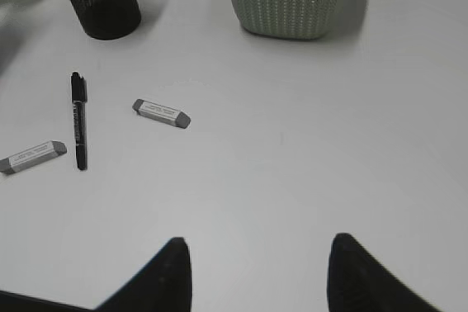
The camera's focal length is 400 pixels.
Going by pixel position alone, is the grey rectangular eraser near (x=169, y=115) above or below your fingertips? above
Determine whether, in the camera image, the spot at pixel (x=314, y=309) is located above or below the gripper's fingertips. below
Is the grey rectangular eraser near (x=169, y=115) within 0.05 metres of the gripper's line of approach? no
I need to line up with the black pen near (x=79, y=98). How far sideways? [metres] left by 0.200 metres
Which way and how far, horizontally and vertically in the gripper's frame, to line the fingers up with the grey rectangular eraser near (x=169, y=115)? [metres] left by 0.095 metres and down by 0.045 metres
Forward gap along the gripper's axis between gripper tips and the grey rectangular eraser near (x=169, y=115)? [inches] 13.4 inches
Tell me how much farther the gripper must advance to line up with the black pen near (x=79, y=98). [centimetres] 36.8 centimetres
